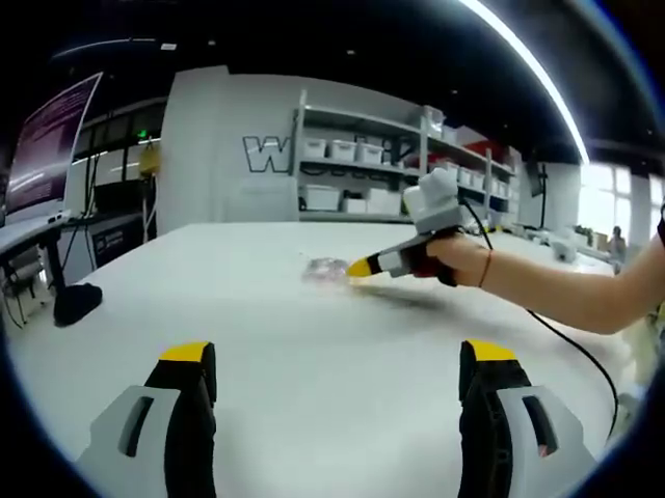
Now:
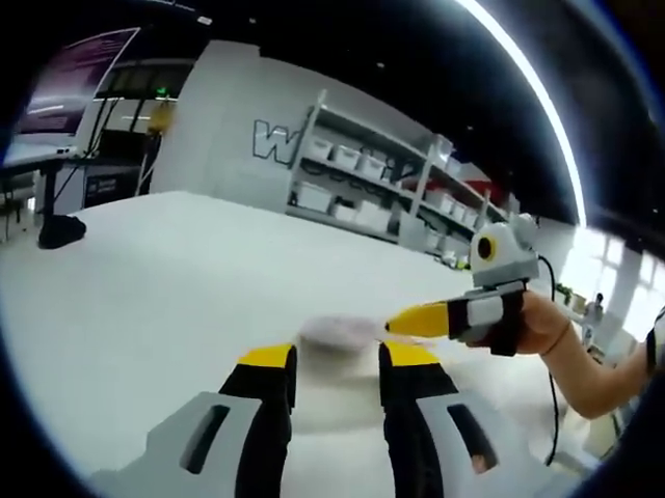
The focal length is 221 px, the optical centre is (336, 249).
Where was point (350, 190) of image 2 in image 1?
[355, 181]
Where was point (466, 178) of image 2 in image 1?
[464, 143]
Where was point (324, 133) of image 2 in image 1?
[315, 132]
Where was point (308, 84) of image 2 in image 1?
[286, 89]
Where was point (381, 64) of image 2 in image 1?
[352, 51]
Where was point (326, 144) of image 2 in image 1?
[320, 143]
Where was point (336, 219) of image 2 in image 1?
[348, 214]
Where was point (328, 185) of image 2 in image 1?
[332, 181]
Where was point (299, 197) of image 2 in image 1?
[307, 201]
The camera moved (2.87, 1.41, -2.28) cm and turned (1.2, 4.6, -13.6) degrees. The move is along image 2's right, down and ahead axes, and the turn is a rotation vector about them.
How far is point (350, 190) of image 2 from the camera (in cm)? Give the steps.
In image 1: (355, 181)
Lens distortion: small
Corrected for the turn = (355, 181) rotated by (-1.2, -4.6, 13.6) degrees = (352, 191)
Shift in x = 352 - 350 = 2 px, too small to triangulate
Depth by eye ≈ 306.6 cm
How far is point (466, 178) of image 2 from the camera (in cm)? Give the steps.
In image 1: (464, 143)
Lens distortion: too large to triangulate
Depth by eye ≈ 344.4 cm
